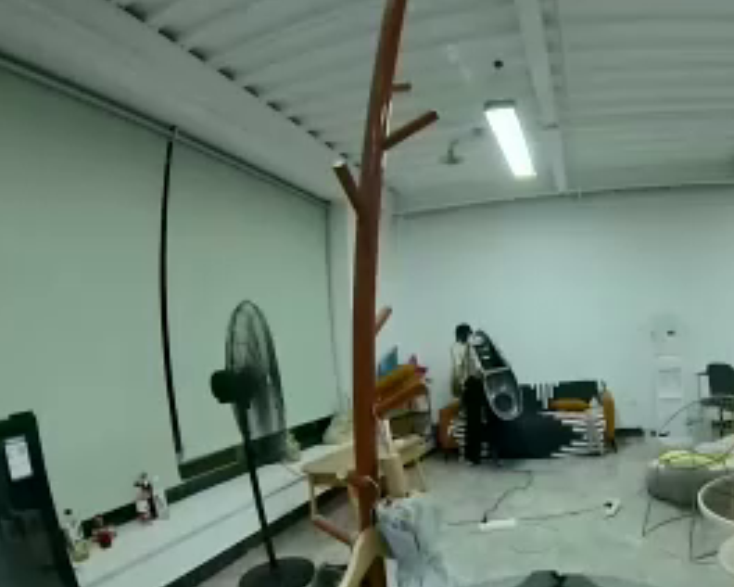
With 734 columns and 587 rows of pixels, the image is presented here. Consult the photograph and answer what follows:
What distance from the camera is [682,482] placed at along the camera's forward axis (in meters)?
1.677

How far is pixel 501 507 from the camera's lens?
7.870 feet

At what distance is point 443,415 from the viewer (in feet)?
12.826

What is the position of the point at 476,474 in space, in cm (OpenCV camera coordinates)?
(82.3, 147.7, 317.7)

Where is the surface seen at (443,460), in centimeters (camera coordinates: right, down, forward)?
(65.1, 157.7, 379.9)

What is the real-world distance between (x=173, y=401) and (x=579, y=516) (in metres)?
2.451

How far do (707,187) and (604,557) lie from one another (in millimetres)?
3811

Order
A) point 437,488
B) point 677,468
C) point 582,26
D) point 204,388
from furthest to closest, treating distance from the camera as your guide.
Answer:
point 437,488, point 204,388, point 582,26, point 677,468

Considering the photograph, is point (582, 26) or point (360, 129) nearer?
point (582, 26)

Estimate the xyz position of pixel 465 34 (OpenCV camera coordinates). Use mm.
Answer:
(437, -1460, 2235)

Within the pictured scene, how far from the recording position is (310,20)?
222.8cm

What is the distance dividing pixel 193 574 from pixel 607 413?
327.8 centimetres

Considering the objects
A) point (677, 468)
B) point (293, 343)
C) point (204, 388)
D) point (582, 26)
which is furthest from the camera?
point (293, 343)

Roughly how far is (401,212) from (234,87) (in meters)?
2.325

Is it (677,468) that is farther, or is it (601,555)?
(677,468)

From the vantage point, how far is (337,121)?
328.7 cm

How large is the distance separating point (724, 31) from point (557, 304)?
2800mm

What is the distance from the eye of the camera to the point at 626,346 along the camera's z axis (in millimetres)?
3503

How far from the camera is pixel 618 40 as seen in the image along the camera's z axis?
2.012 m

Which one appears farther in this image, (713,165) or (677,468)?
(713,165)

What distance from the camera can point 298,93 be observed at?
2.930 m

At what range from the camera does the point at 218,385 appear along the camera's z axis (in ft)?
6.874

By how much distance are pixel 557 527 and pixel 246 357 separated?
1.861 metres
